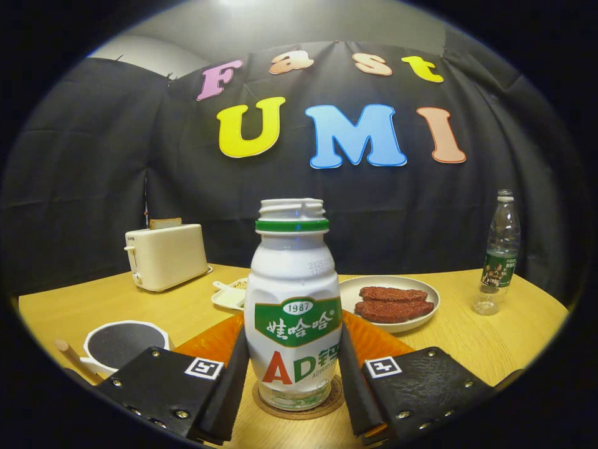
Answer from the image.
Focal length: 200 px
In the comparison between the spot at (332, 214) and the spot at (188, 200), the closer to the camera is the spot at (332, 214).
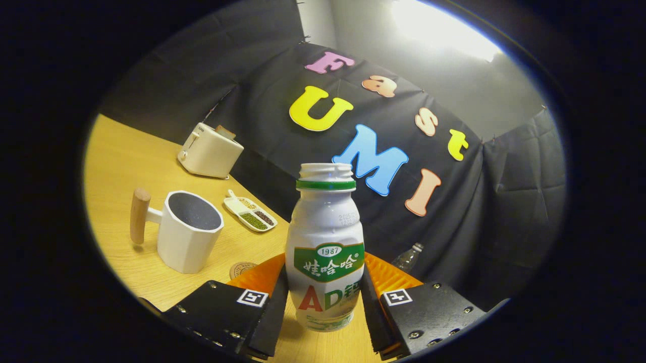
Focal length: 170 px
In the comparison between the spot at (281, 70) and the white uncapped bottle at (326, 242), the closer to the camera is the white uncapped bottle at (326, 242).
